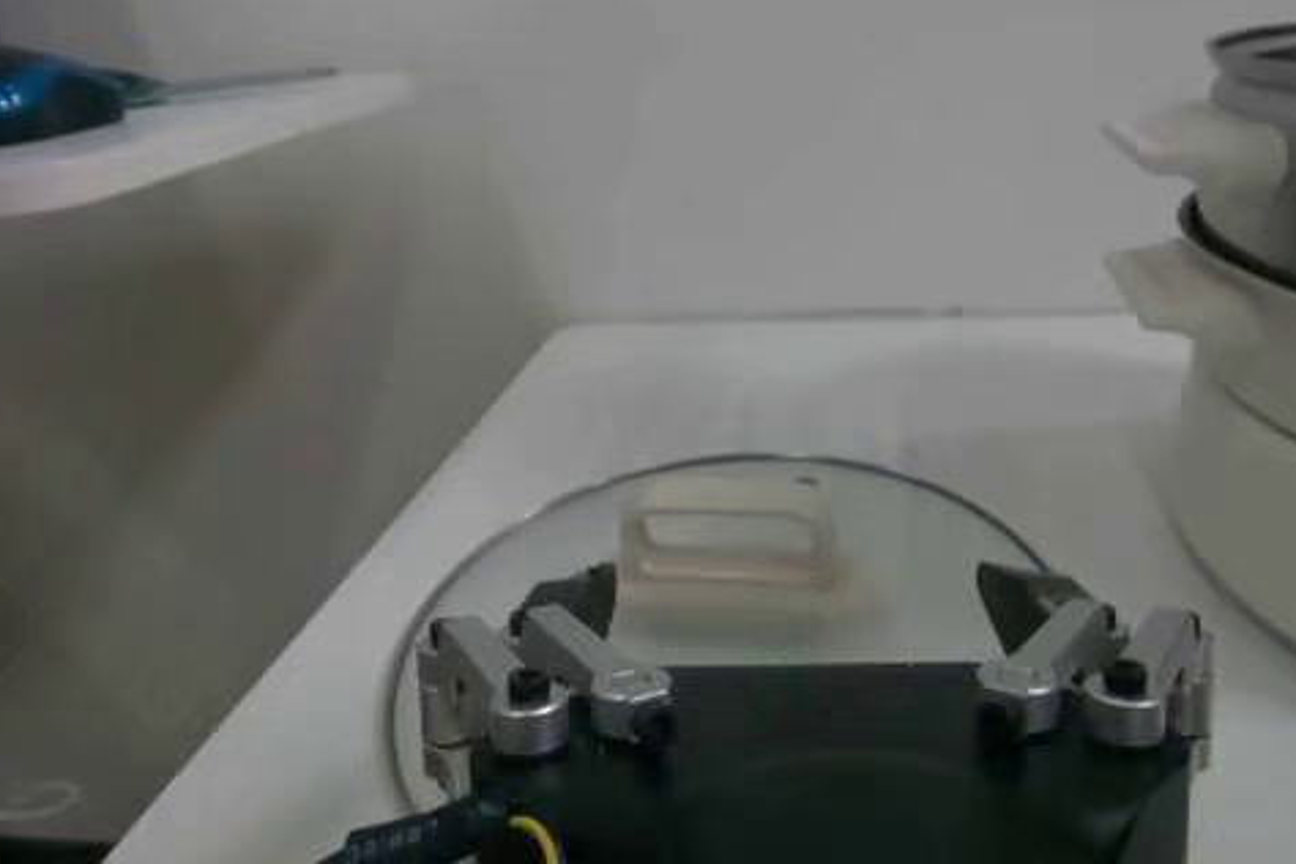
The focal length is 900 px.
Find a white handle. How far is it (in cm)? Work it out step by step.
Location: (1196, 143)
Opposite edges: (1133, 123), (1282, 170)
Size in pixels = √((1282 − 1133)² + (170 − 123)²) = 156 px
Actual size ≈ 5.8 cm
Depth = focal length × actual size ÷ size in pixels = 900 × 5.8 ÷ 156 = 33.5 cm
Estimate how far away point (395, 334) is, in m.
0.761
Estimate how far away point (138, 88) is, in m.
0.524
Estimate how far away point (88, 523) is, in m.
0.875
